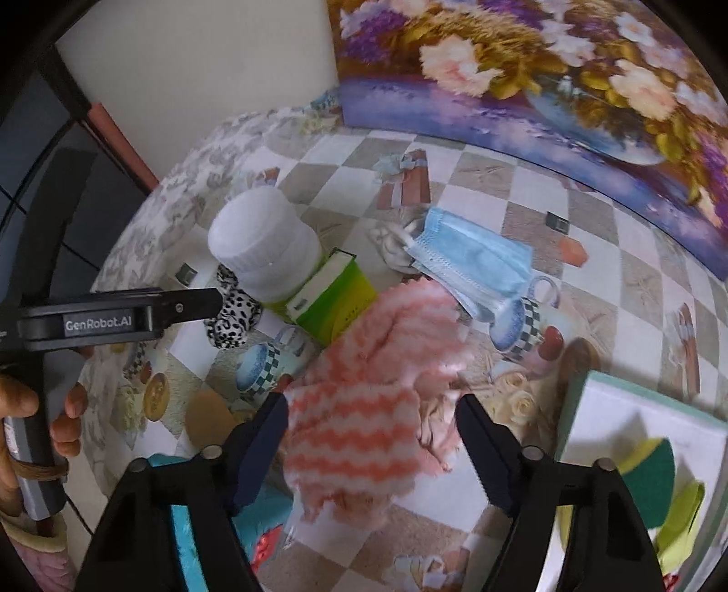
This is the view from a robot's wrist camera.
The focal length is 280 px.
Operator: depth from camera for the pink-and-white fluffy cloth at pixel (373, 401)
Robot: Estimated at 14.0 cm.
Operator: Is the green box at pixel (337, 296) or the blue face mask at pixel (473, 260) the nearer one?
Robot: The green box is closer to the camera.
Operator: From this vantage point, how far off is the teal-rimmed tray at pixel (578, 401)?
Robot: It's 12.7 cm away.
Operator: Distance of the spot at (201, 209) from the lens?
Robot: Its depth is about 32.0 cm.
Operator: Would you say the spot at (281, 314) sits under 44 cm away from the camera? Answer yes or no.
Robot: Yes.
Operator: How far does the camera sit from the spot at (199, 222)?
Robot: That's 26.6 cm.
